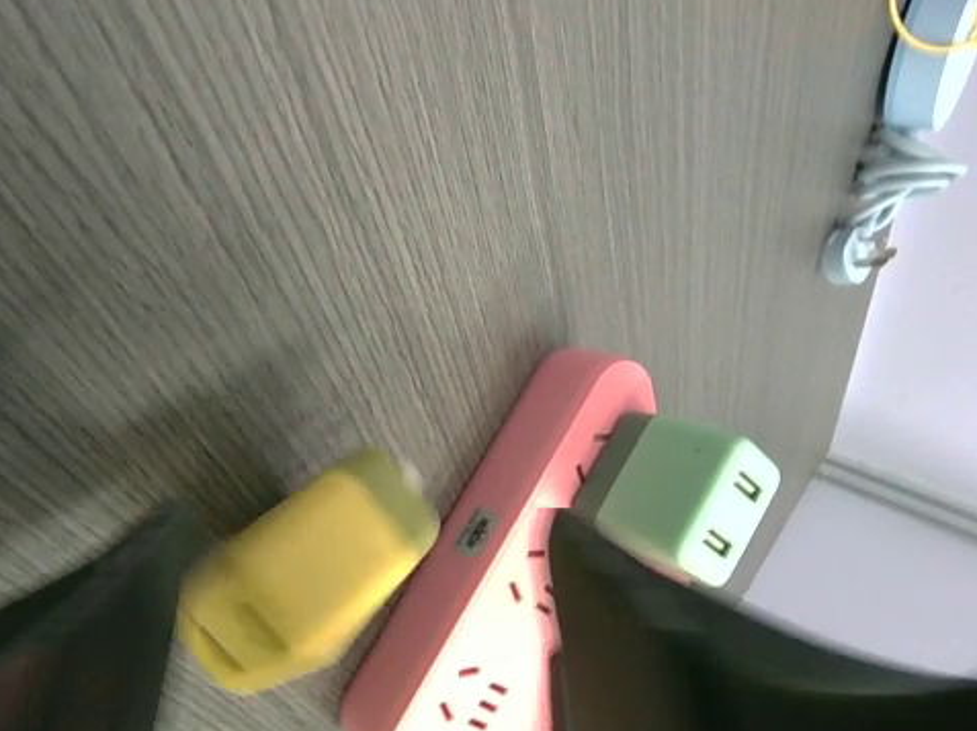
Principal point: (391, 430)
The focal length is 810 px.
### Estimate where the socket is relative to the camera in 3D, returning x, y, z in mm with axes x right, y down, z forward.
(41, 50, 249)

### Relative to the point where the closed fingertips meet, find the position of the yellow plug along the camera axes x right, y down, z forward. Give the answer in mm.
(-15, 13, 5)

